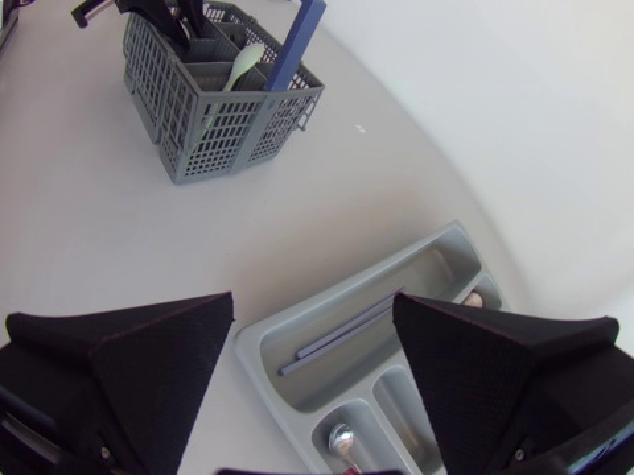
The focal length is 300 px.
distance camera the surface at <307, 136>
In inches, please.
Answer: Looks like 17.1 inches.
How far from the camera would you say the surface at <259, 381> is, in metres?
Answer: Roughly 0.197 metres from the viewpoint.
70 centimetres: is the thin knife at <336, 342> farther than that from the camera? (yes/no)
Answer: no
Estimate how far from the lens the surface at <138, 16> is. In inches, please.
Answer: 8.5 inches from the camera.
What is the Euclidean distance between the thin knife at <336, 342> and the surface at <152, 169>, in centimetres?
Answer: Estimated: 25.4 centimetres.
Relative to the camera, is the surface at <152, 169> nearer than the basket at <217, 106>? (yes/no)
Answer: no
